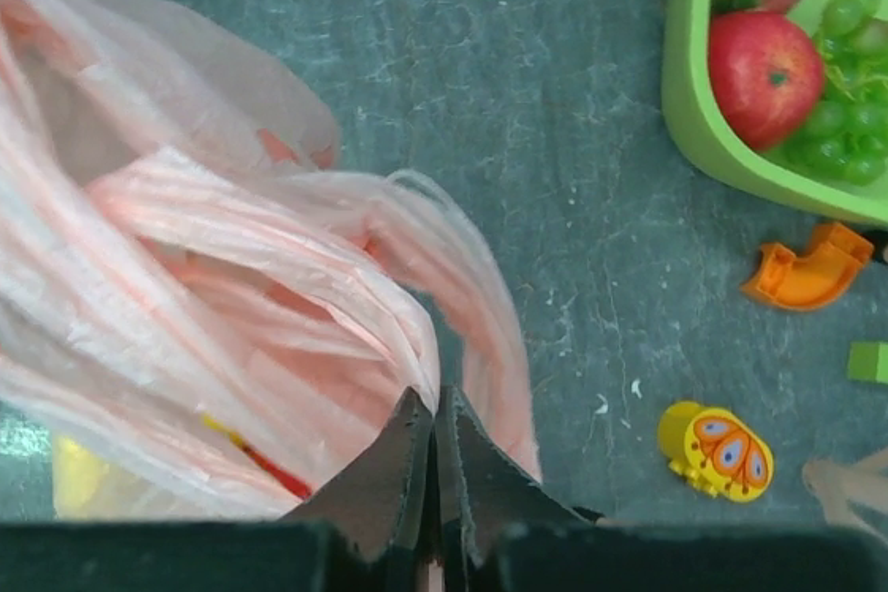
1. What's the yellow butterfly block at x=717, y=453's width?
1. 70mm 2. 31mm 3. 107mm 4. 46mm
4
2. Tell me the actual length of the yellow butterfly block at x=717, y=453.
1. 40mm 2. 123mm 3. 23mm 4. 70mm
4
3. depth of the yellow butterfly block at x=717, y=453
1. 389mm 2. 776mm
1
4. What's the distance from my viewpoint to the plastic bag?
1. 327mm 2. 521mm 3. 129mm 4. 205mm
3
